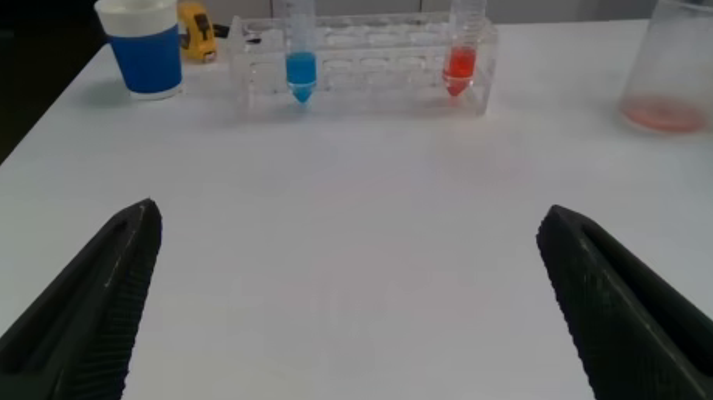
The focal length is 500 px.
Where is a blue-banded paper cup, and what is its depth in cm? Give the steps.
Location: (137, 13)
Edges: (112, 46), (177, 42)
Size in the image = √((177 − 112)² + (46 − 42)²) = 65 px
Actual size ≈ 6.2 cm
Depth = focal length × actual size / size in the image = 500 × 6.2 / 65 = 47.7 cm
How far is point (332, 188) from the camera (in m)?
0.38
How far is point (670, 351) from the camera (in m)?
0.07
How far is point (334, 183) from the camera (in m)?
0.39
